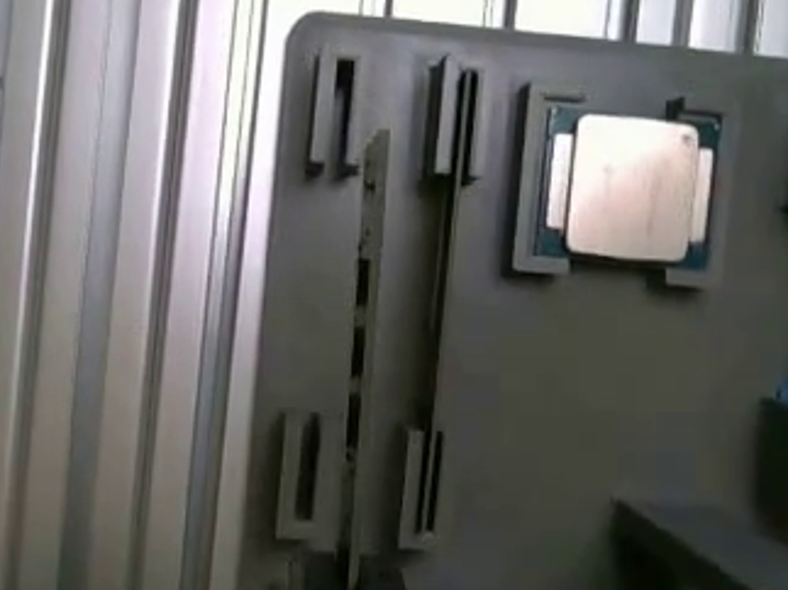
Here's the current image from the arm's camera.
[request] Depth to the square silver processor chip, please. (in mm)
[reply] The square silver processor chip sits about 286 millimetres away.
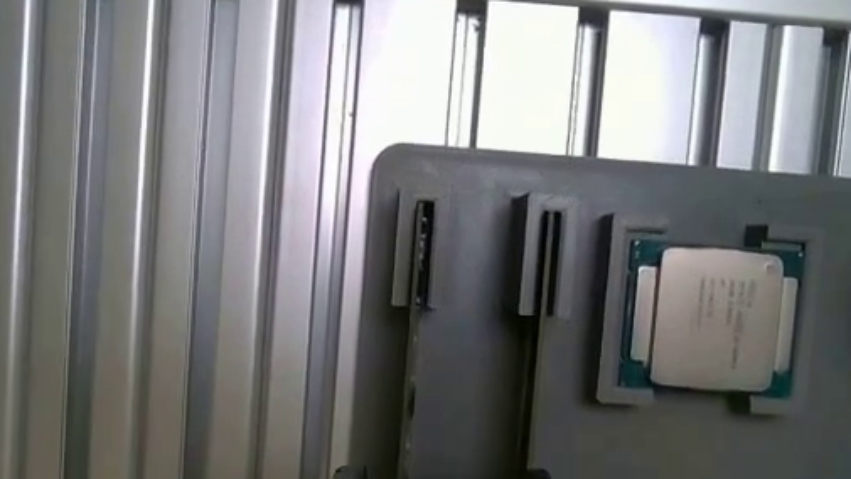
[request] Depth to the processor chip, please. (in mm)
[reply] The processor chip sits about 197 millimetres away.
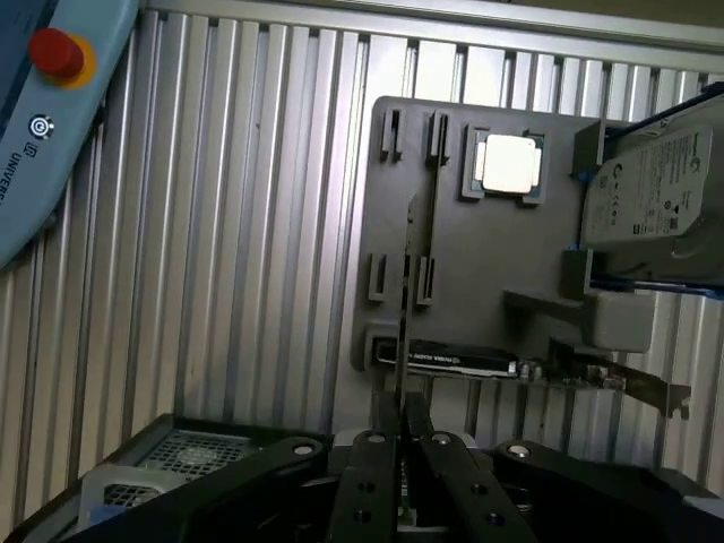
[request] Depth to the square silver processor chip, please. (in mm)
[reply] The square silver processor chip sits about 336 millimetres away.
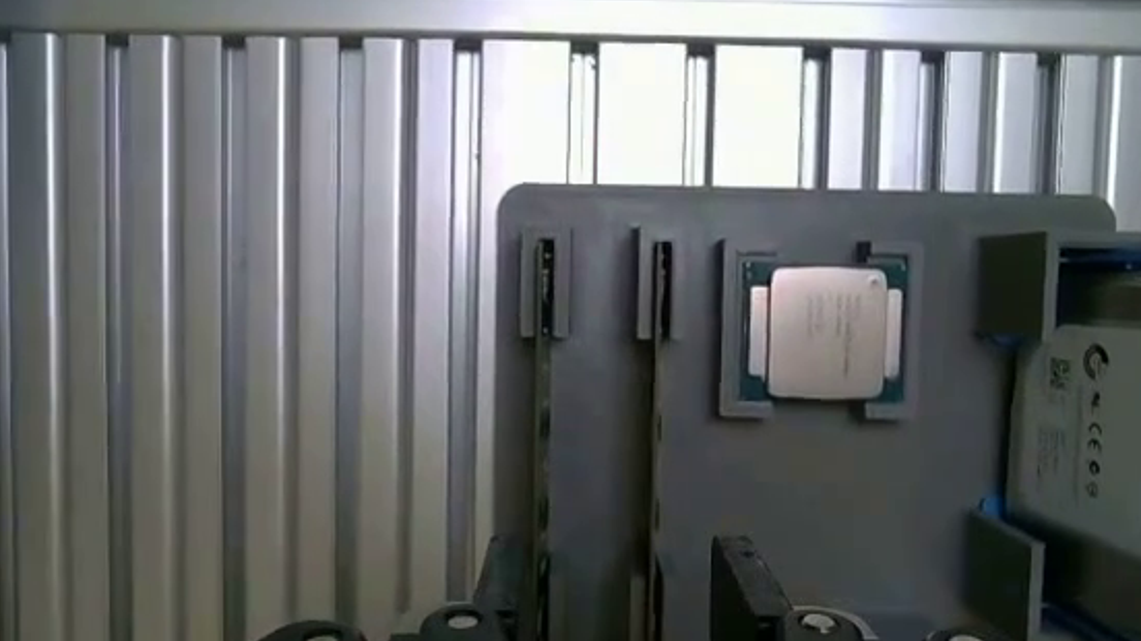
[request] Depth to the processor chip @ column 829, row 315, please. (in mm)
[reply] The processor chip @ column 829, row 315 sits about 258 millimetres away.
